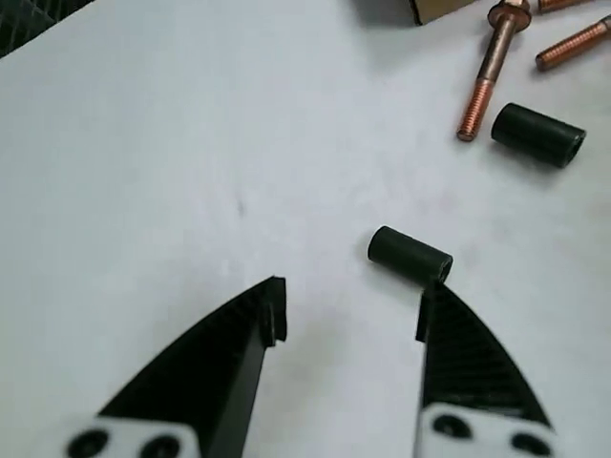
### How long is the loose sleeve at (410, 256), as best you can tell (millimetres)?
Roughly 35 millimetres at its longest.

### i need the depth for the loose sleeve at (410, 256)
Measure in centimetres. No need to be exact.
I'd estimate 18 centimetres.

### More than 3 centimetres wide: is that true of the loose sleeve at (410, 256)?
no

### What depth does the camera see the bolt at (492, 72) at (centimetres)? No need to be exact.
Roughly 21 centimetres.

